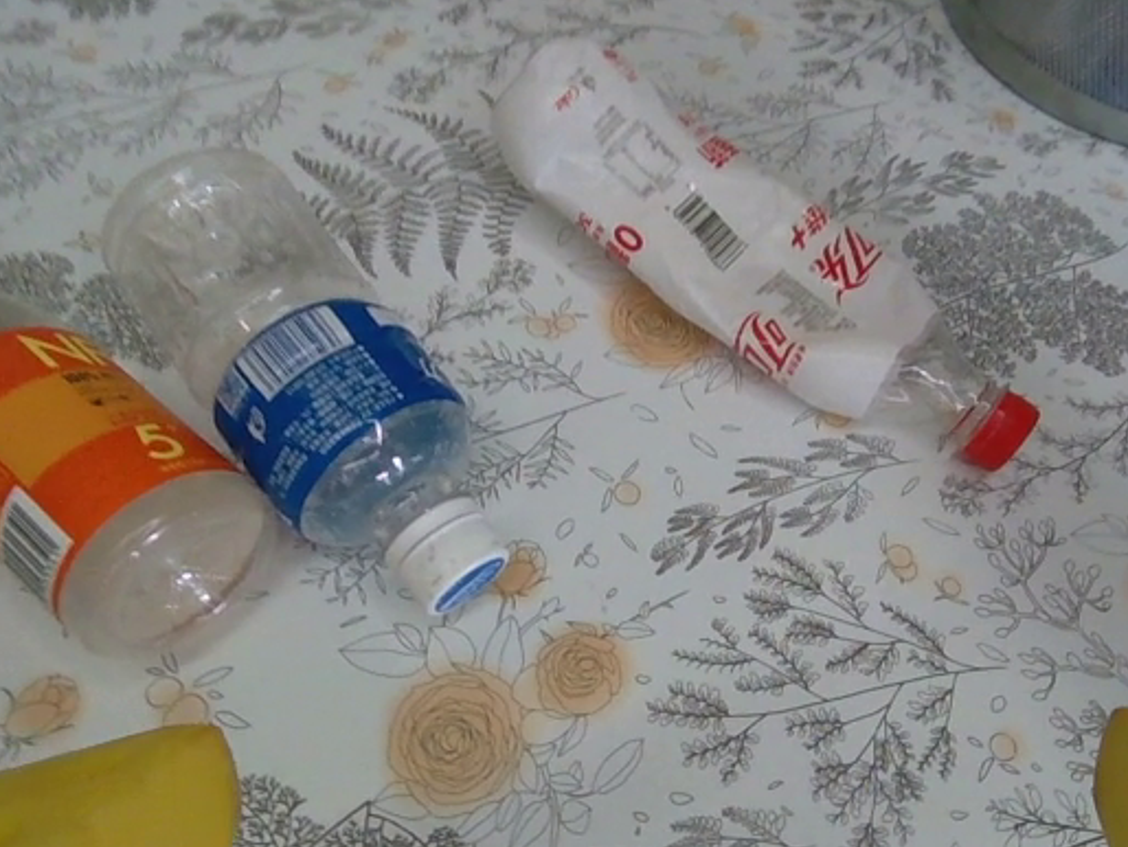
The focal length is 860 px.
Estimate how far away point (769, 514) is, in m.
0.304
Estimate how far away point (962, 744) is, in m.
0.273
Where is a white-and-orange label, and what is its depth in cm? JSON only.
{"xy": [49, 439], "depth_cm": 21.7}
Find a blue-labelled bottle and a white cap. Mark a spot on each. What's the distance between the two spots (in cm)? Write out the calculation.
Blue-labelled bottle: at (325, 396), depth ≈ 23.5 cm
White cap: at (448, 556), depth ≈ 23.9 cm
Offset in the image plane ≈ 5.6 cm
Depth offset = 23.9 − 23.5 = 0.4 cm
Total distance = √(offset in the image plane² + depth offset²) = √(5.6² + 0.4²) = 5.6 cm
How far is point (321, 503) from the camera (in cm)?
23.7
